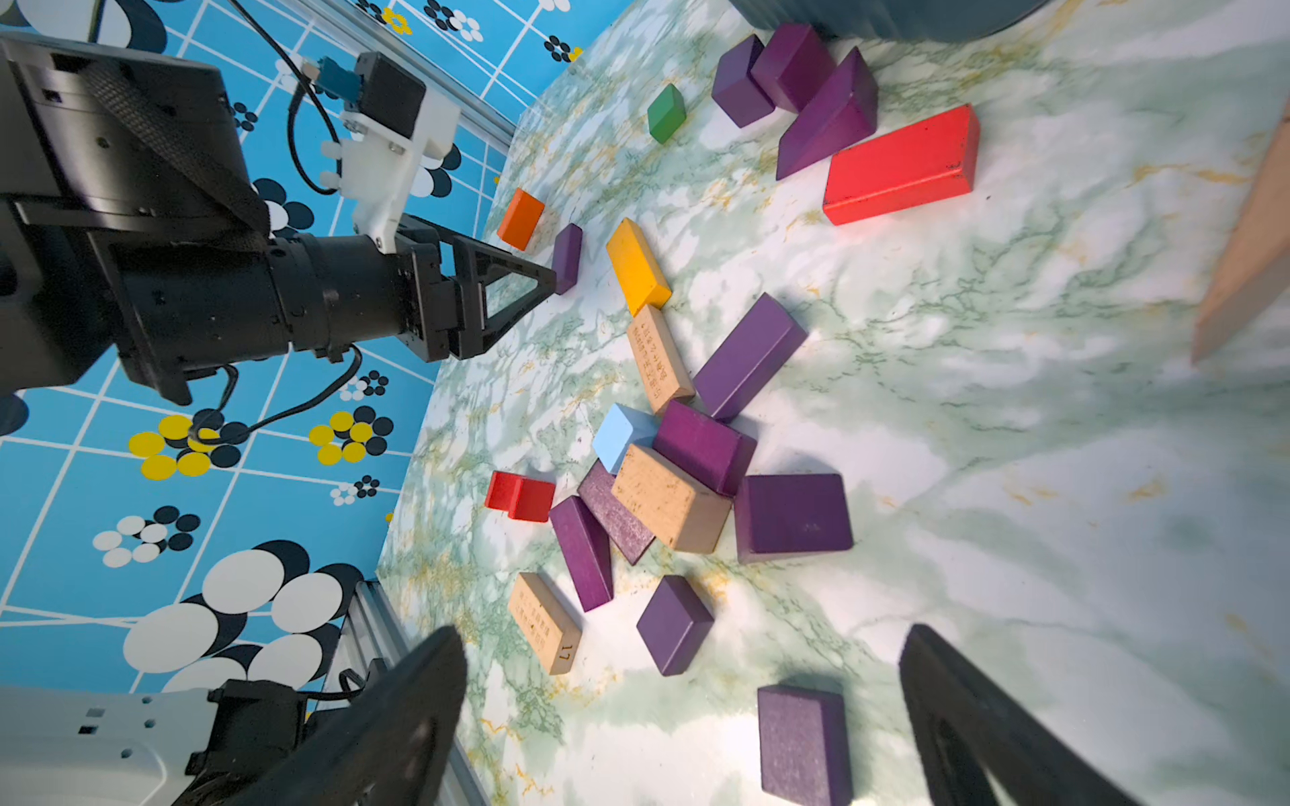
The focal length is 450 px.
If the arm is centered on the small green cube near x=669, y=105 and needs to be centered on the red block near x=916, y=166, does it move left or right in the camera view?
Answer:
right
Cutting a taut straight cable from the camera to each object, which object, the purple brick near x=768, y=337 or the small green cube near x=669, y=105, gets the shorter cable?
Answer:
the purple brick
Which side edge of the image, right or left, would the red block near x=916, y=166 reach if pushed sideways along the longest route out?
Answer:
left
